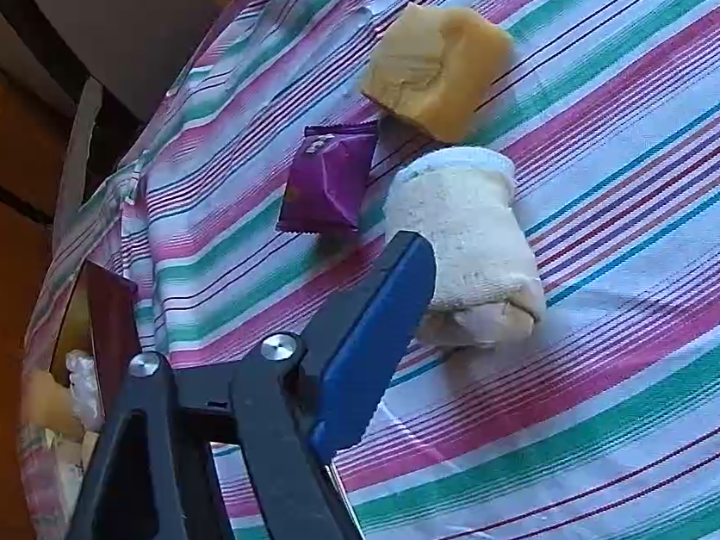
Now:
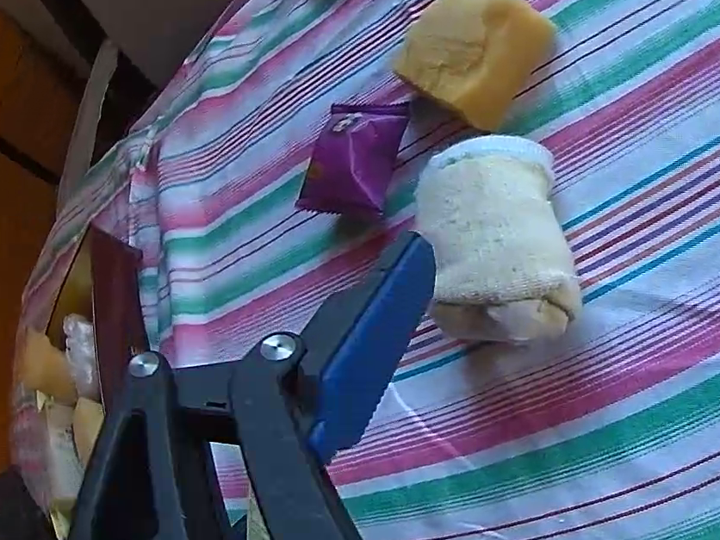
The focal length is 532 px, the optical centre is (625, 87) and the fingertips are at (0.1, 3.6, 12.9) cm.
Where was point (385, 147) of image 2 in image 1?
[357, 165]
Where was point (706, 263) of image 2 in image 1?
[666, 259]
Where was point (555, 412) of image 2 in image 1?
[530, 412]
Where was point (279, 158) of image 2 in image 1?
[259, 183]
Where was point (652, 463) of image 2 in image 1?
[625, 458]
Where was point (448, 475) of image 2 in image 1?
[435, 480]
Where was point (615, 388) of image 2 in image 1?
[585, 386]
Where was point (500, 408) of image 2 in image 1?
[478, 412]
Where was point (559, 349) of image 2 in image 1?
[527, 351]
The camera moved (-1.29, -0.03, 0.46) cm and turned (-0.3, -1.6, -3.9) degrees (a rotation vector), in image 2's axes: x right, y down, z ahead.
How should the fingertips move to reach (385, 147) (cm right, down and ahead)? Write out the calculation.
Match in image 1: (357, 165)
Lens distortion: too large to triangulate
Estimated depth ≈ 23.3 cm
Right of the camera ≈ -11.4 cm
Down from the camera ≈ 2.8 cm
From the fingertips = (right, down, depth) - fingertips = (-11.4, 2.8, 23.3) - (0.1, 3.6, 12.9) = (-11.5, -0.8, 10.4) cm
Between the fingers? no
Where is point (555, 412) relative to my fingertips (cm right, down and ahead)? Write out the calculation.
Match in image 1: (530, 412)
Lens distortion: too large to triangulate
Estimated depth ≈ 16.3 cm
Right of the camera ≈ -2.5 cm
Down from the camera ≈ 11.6 cm
From the fingertips = (right, down, depth) - fingertips = (-2.5, 11.6, 16.3) - (0.1, 3.6, 12.9) = (-2.6, 8.0, 3.4) cm
Between the fingers? no
